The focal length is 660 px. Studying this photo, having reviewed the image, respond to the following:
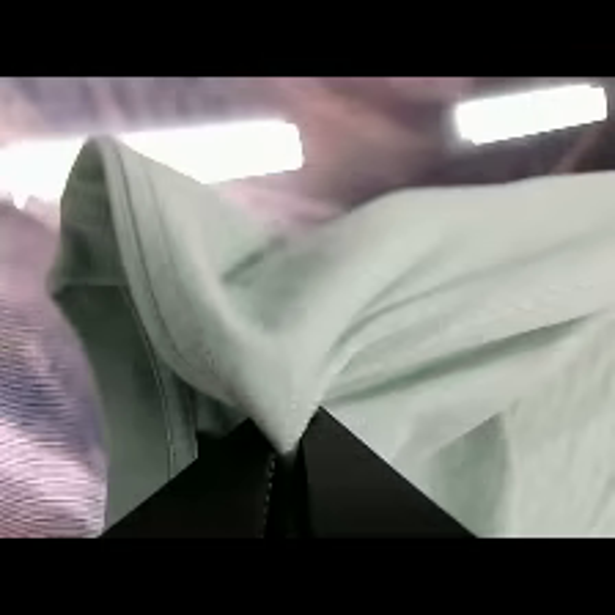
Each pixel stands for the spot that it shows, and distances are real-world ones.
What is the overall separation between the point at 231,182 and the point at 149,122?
0.117 ft

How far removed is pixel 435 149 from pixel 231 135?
9.9 cm

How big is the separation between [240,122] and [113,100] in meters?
0.047

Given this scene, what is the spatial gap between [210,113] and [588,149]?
0.702ft

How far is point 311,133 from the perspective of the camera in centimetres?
25.7

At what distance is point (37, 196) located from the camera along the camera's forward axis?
207 millimetres

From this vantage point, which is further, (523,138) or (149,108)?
(523,138)

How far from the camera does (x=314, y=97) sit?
25.7cm

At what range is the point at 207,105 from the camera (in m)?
0.235

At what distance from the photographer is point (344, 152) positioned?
26.5 cm

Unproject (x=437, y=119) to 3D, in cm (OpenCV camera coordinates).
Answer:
(6.7, -8.8, 29.0)

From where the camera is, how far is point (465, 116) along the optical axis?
0.978 feet

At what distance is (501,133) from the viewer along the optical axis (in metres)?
0.311

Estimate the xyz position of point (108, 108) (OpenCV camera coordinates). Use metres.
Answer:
(-0.059, -0.069, 0.217)

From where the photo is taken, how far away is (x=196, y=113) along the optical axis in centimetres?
23.3

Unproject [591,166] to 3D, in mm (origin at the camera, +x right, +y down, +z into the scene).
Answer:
(159, -80, 345)

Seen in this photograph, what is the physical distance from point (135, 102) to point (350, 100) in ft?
0.294

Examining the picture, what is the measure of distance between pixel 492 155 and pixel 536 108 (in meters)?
0.040

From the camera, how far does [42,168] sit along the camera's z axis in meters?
0.207
